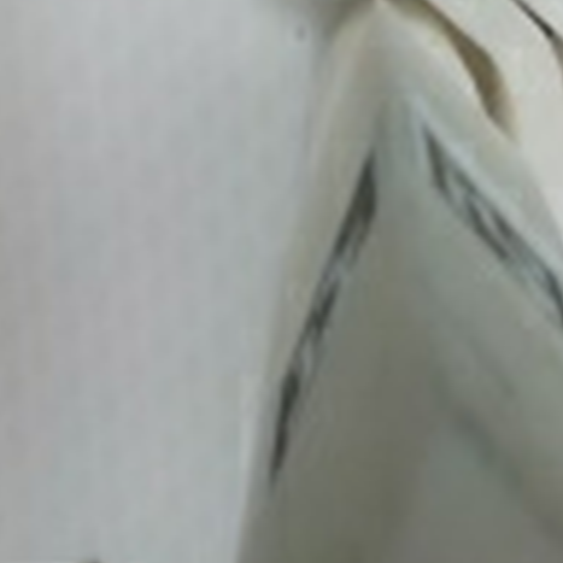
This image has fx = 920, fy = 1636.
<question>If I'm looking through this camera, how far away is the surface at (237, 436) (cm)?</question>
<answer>approximately 19.9 centimetres</answer>
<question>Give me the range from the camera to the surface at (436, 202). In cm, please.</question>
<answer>approximately 9.0 centimetres</answer>
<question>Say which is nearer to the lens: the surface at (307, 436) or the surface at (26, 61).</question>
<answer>the surface at (307, 436)</answer>
